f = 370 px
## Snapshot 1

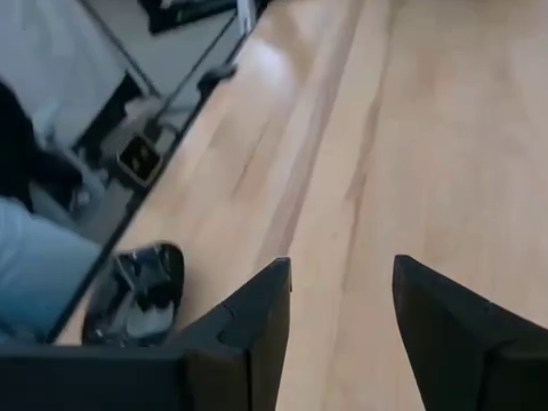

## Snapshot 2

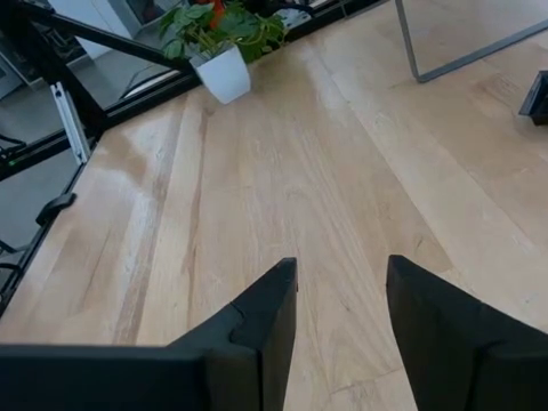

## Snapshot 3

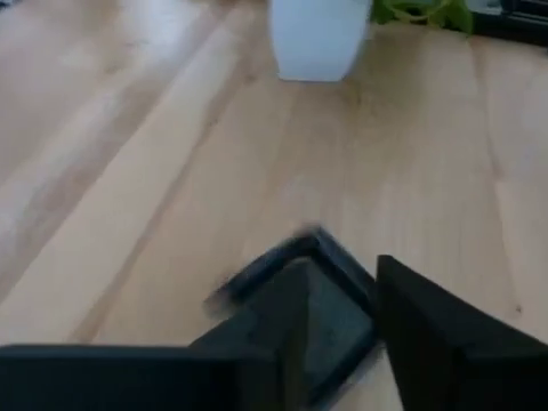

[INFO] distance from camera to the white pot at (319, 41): 10.0 inches
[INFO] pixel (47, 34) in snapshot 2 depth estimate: 25.1 inches
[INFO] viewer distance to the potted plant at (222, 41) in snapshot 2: 20.6 inches
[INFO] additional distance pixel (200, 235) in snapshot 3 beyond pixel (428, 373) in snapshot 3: 5.2 inches
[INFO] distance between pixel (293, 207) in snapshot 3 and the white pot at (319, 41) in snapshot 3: 4.9 inches
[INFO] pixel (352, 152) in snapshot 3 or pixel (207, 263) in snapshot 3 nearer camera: pixel (207, 263) in snapshot 3
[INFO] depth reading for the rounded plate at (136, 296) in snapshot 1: 10.2 inches
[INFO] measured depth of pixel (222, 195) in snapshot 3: 8.5 inches
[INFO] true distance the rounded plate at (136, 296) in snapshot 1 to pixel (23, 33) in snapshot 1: 99.8 inches
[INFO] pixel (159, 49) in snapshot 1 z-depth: 117.6 inches
